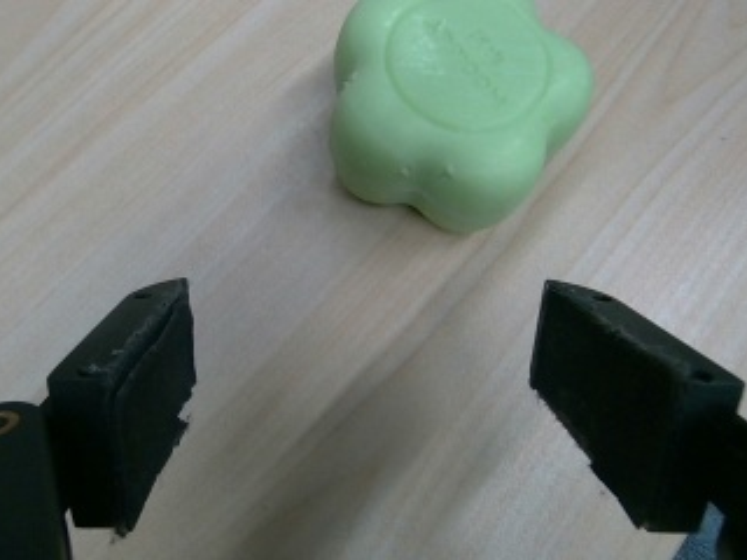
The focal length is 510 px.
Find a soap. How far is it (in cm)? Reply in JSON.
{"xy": [461, 106], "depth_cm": 11.4}
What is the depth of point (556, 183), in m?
0.150
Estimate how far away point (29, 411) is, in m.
0.065
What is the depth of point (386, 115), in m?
0.115
